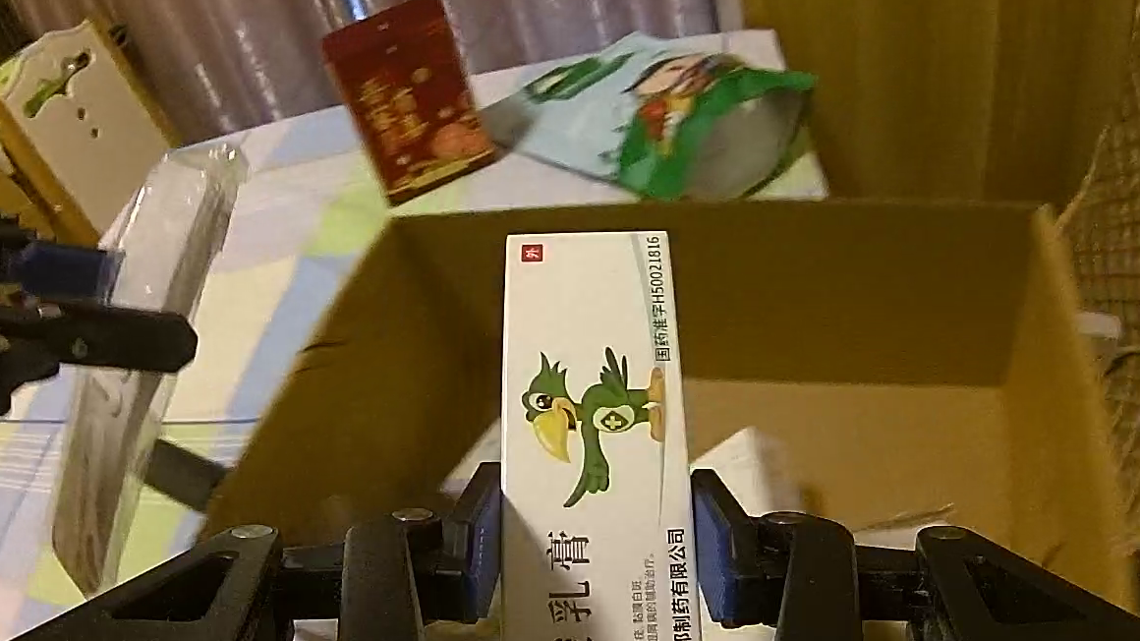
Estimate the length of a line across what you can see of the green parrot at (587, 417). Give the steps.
Real size ≈ 2.4 cm
Edges: (537, 439), (664, 384)
Size in pixels = √((664 - 537)² + (439 - 384)²) = 138 px
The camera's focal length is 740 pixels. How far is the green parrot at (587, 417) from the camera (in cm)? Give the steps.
Distance from the camera = focal length × real size / size in pixels = 740 × 2.4 / 138 = 12.9 cm
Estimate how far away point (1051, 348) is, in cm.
25.7
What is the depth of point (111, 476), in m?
0.186
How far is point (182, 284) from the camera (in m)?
0.198
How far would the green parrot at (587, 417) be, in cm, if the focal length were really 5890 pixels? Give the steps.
Distance from the camera = focal length × real size / size in pixels = 5890 × 2.4 / 138 = 102.4 cm
